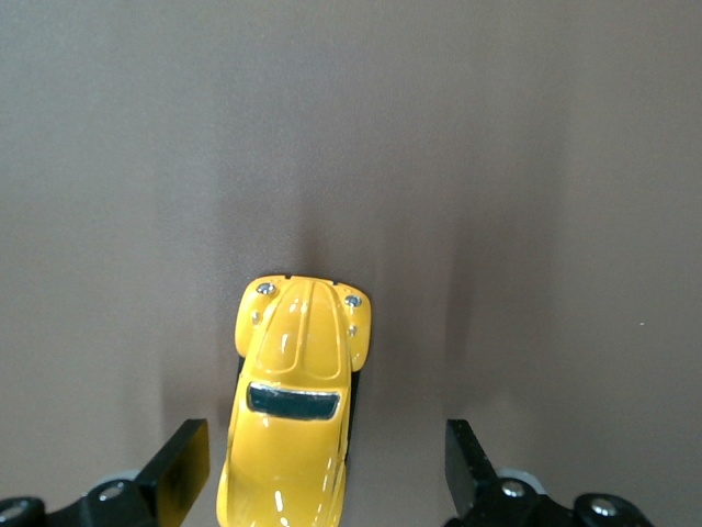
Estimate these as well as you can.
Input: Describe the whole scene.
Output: A shiny yellow toy car sits on a plain grey surface, partly cut off by the bottom edge of the photo. Two black gripper fingers with metal screws reach in from the lower left and lower right, on either side of it. Soft shadows fall across the surface.
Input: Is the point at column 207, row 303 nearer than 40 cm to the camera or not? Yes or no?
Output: Yes.
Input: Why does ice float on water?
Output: Ice floats because it is less dense than liquid water.
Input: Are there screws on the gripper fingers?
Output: Yes, there are metal screws.
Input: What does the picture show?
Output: It shows a toy car between the two black fingers of a gripper, on a plain grey surface.
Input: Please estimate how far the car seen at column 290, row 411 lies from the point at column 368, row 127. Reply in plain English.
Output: approx 10.6 cm
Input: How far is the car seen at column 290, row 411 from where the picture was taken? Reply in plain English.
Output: The camera is 13.7 cm from the car seen at column 290, row 411.
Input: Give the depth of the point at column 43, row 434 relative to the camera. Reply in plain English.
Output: Its depth is about 16.6 cm.
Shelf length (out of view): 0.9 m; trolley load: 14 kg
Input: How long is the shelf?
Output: The shelf is 0.9 m long.
